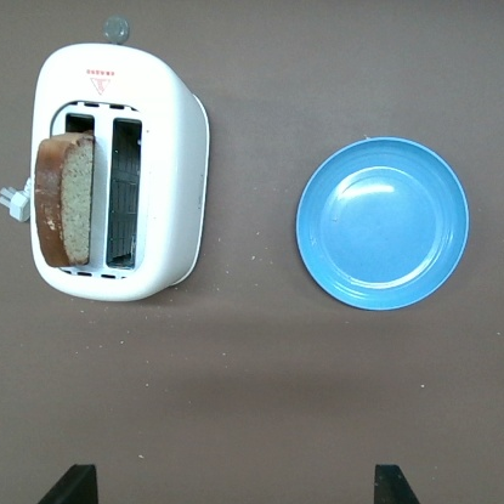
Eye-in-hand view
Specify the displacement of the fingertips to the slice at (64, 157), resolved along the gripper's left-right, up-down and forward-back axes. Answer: left 13.9 centimeters, up 14.9 centimeters, forward 19.4 centimeters
